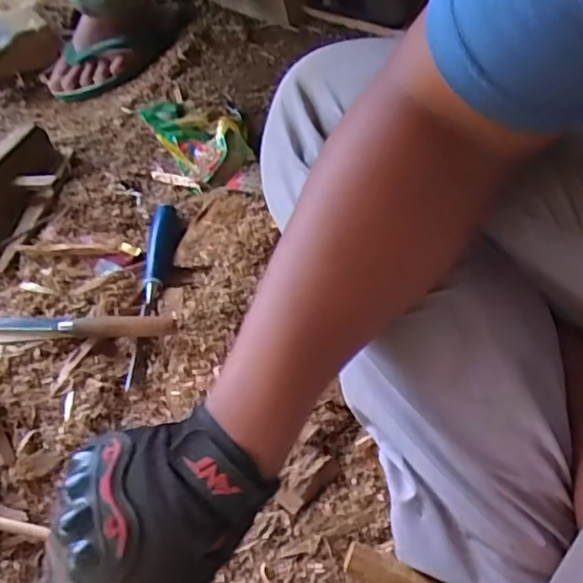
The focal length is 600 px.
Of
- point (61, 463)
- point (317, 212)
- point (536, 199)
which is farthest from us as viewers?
point (61, 463)

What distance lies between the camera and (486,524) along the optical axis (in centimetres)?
38.1

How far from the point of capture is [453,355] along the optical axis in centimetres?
37.0

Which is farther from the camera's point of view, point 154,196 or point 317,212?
point 154,196

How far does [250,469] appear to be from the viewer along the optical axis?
1.054ft

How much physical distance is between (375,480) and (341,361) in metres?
0.17

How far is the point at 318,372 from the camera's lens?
1.131 feet

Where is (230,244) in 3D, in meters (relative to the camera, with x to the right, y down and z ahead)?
(-0.064, -0.049, 0.629)

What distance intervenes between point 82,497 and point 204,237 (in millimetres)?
363

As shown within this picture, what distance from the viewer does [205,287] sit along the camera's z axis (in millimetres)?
614

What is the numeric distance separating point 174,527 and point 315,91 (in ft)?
1.00

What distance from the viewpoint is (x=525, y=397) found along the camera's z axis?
1.216ft

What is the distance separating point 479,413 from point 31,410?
0.37 m

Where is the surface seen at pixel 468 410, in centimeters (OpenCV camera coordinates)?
(11.0, 7.4, 37.2)

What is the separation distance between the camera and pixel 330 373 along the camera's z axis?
0.35 meters

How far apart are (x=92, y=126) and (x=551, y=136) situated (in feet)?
2.16

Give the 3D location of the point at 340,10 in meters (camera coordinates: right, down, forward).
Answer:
(0.076, -0.437, 0.942)

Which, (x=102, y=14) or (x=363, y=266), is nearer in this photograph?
(x=363, y=266)

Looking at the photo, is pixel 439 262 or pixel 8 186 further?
pixel 8 186

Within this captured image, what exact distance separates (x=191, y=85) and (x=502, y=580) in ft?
2.43

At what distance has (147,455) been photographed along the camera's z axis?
1.098 ft

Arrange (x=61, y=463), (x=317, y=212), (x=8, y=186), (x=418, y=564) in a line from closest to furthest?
(x=317, y=212)
(x=418, y=564)
(x=61, y=463)
(x=8, y=186)

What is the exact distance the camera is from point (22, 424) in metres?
0.50
